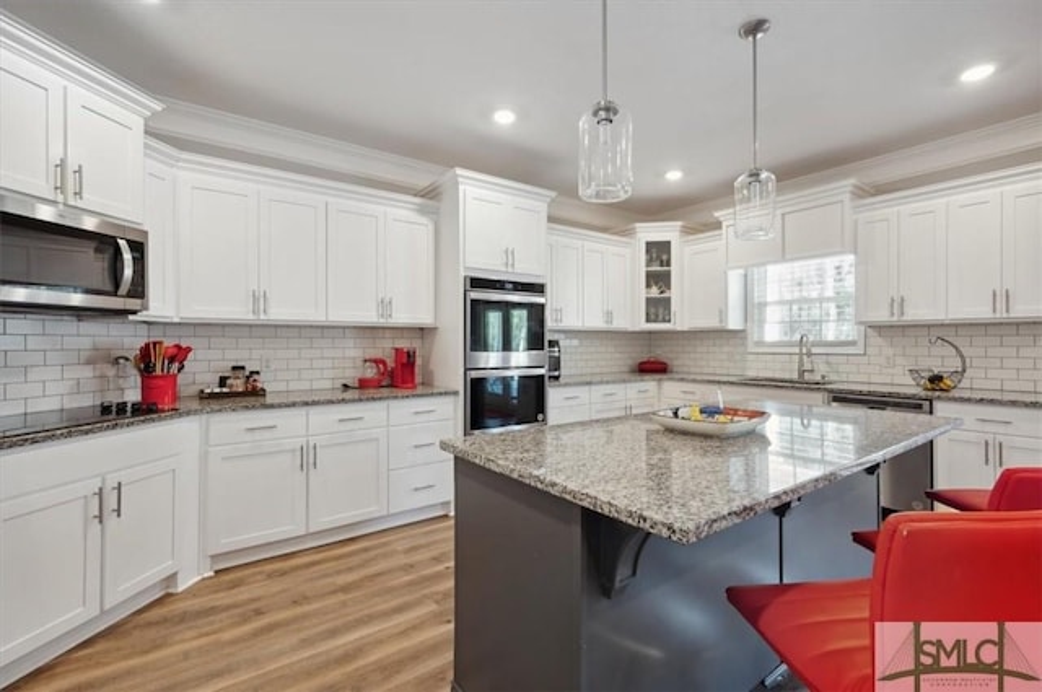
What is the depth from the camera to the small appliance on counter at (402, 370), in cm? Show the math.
Opposite edges: (404, 346), (404, 389)
Physical size parallel to the image plane ~ 31.6 cm
Size in the image = 389 - 346 = 43 px
Focal length ~ 500 px
Depth = focal length * physical size / size in the image = 500 * 31.6 / 43 = 367.4 cm
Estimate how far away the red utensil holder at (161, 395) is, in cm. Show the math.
Opposite edges: (140, 392), (178, 392)
Physical size parallel to the image plane ~ 19.9 cm
Size in the image = 178 - 140 = 38 px
Depth = focal length * physical size / size in the image = 500 * 19.9 / 38 = 261.8 cm
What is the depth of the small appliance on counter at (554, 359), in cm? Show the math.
Opposite edges: (554, 338), (554, 380)
Physical size parallel to the image plane ~ 38.3 cm
Size in the image = 380 - 338 = 42 px
Depth = focal length * physical size / size in the image = 500 * 38.3 / 42 = 456.0 cm
